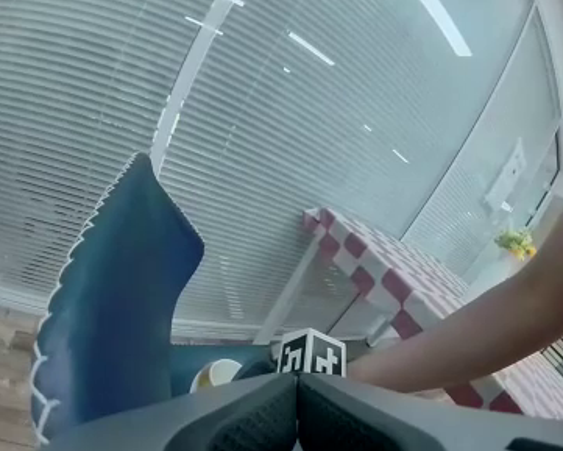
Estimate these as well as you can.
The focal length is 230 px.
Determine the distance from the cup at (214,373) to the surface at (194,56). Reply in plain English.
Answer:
Somewhere around 0.72 m.
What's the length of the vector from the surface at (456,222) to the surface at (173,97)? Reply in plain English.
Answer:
Close to 1.57 m.
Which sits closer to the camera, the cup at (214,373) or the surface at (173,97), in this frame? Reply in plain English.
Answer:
Should be the cup at (214,373).
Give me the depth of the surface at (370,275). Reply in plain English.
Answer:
Maybe 0.60 m.
